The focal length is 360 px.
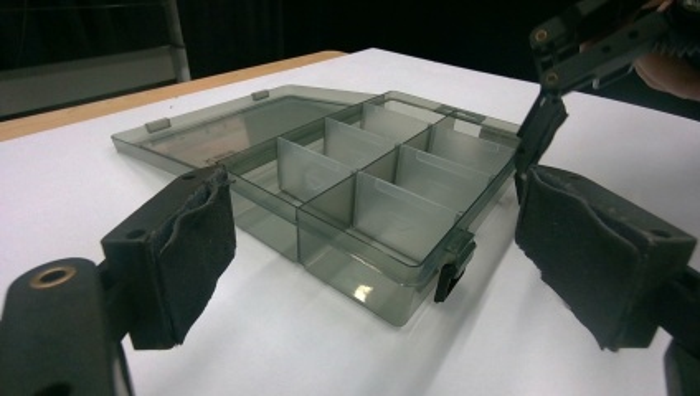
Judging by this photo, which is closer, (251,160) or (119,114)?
(251,160)

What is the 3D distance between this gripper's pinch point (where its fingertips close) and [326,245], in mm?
71

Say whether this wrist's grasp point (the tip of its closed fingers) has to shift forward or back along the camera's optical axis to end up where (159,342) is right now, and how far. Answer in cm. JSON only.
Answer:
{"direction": "back", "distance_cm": 3.5}

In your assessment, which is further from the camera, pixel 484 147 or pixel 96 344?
pixel 484 147

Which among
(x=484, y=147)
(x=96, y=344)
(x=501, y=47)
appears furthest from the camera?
(x=501, y=47)

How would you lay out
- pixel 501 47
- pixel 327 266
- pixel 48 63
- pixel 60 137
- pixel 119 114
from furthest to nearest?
1. pixel 48 63
2. pixel 501 47
3. pixel 119 114
4. pixel 60 137
5. pixel 327 266

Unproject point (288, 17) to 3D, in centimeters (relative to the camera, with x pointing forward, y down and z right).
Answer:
(105.3, -53.4, -18.4)

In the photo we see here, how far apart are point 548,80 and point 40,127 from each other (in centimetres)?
42.7

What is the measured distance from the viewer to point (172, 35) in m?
1.409

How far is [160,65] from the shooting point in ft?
4.983

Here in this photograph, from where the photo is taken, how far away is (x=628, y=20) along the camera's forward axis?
16.7 cm

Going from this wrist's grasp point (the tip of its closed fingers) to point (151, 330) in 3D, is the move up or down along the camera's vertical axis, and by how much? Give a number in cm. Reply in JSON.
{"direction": "down", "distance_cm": 3.1}

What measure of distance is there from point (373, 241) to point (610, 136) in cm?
35.0

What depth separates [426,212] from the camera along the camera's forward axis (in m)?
0.187

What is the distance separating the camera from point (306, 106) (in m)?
0.402

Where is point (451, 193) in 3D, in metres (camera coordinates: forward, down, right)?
(0.228, -0.003, 0.064)

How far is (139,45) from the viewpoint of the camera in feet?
4.823

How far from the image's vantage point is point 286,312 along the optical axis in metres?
0.171

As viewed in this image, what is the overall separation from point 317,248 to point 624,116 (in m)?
0.484

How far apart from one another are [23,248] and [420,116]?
28.6 centimetres

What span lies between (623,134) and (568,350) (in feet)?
1.164

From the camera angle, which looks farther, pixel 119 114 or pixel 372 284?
pixel 119 114

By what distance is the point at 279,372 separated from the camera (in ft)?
0.482

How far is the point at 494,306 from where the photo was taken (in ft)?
0.602

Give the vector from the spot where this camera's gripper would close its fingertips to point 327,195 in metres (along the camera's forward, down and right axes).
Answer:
(0.084, 0.003, -0.017)

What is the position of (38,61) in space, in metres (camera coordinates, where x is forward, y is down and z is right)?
(1.349, -0.518, -1.181)

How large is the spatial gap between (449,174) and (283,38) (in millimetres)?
1038
